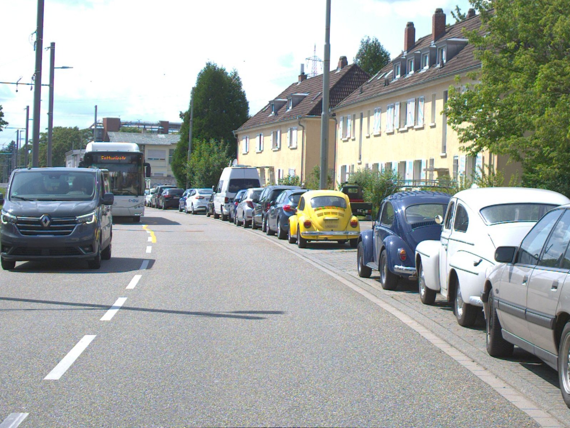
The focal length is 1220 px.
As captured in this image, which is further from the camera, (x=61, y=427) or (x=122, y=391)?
(x=122, y=391)

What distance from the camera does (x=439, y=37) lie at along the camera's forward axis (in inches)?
2763

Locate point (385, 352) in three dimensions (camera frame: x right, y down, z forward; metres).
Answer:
(0.94, 1.29, 11.41)

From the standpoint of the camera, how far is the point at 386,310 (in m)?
15.4

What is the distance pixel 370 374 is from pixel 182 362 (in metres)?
1.73

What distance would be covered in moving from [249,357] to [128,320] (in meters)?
3.43

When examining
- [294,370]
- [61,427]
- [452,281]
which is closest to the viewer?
[61,427]

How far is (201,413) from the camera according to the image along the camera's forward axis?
8358mm

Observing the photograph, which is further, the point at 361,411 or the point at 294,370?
the point at 294,370

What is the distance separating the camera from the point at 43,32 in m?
45.9

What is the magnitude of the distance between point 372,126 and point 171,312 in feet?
179

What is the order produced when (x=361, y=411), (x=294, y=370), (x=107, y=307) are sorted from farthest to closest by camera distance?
1. (x=107, y=307)
2. (x=294, y=370)
3. (x=361, y=411)

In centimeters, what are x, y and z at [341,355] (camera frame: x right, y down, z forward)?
(52, 130, 1131)

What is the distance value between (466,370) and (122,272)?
1264 centimetres

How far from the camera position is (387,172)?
56.2m

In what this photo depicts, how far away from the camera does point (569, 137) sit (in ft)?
112

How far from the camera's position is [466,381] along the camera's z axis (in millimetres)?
9813

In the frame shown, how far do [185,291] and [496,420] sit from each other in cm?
1039

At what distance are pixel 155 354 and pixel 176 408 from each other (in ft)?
9.32

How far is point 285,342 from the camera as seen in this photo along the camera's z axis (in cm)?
1232

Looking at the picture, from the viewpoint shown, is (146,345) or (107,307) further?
(107,307)

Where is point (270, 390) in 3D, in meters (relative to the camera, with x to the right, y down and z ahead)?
(-0.11, 1.34, 9.35)

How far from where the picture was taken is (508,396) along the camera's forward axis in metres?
9.23
